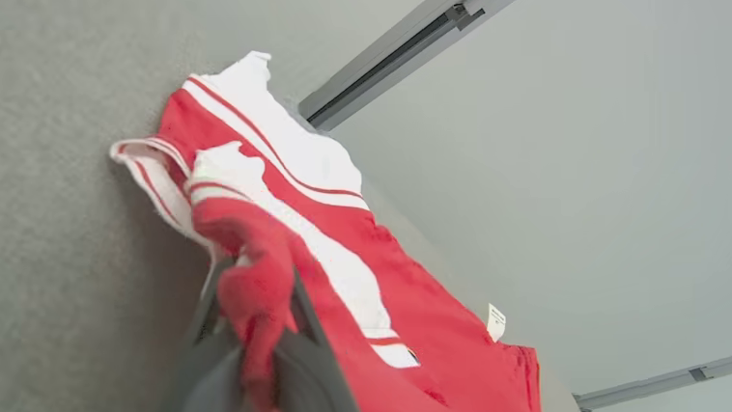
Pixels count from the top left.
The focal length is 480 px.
Depth to the surface at (337, 116), please. A rough figure will do. Don't use digits.
Seven hundred fifty-one millimetres.

Depth to the surface at (165, 69), please. A rough figure will do. Don't use digits.
Two hundred forty-nine millimetres.

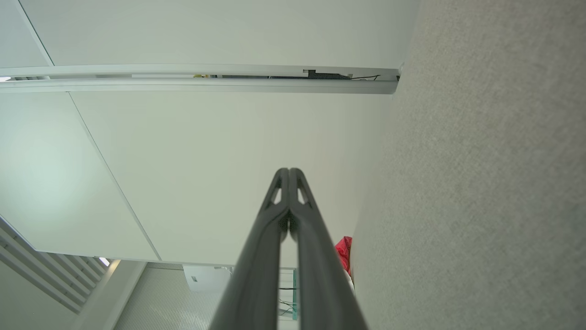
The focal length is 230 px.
Depth to the surface at (526, 171), please. A rough figure will do. Don't use digits.
One hundred twenty-eight millimetres.

Depth to the surface at (93, 96), please. A rough figure will do. Don't use digits.
Six hundred ninety-one millimetres.

